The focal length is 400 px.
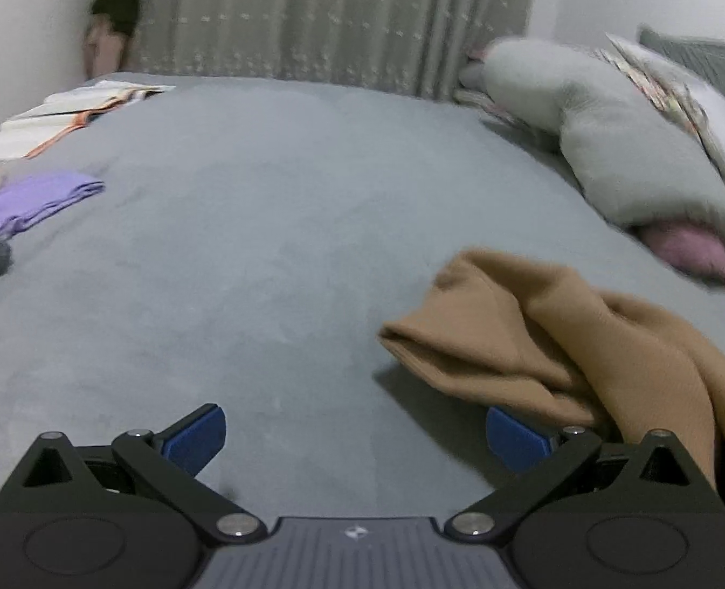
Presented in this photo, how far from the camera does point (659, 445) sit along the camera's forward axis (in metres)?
0.07

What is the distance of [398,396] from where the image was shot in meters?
0.22

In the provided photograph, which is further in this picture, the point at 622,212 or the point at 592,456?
the point at 622,212

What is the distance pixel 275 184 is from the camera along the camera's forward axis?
443mm

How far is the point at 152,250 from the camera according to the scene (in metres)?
0.30

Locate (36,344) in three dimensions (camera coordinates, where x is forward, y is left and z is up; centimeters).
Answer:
(19.6, 20.9, -2.9)

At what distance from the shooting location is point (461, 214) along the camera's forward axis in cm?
45.5

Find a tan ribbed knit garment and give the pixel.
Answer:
(554, 339)

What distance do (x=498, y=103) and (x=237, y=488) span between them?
115.0 cm

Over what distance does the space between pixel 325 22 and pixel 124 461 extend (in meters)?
2.40

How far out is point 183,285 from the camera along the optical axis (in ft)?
0.88

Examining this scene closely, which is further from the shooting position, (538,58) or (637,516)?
(538,58)

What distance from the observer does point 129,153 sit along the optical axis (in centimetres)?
49.4

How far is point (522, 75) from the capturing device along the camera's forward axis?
2.646ft

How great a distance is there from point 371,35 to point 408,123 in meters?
1.53

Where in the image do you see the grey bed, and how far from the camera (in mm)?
[269, 242], 334 mm

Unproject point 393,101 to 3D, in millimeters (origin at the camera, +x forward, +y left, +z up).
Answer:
(1125, -95, 585)

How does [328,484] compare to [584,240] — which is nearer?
[328,484]

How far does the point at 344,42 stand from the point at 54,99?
65.57 inches
